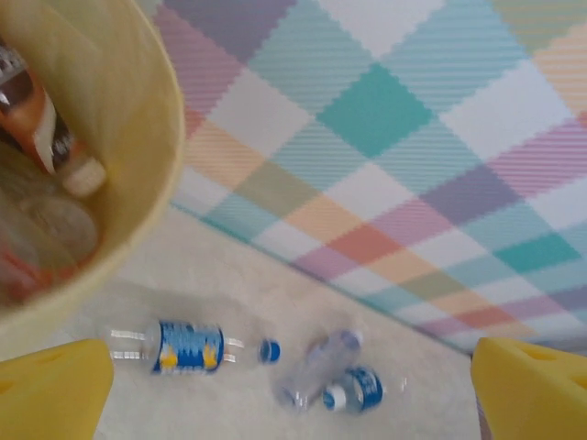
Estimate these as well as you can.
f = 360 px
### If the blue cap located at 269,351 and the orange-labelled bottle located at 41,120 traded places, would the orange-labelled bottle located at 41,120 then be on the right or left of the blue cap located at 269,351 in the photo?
right

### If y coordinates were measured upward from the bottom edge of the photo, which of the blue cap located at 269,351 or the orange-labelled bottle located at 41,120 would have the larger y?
the orange-labelled bottle

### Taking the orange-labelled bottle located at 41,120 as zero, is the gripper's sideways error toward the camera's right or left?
right

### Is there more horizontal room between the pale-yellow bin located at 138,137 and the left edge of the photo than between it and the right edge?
no

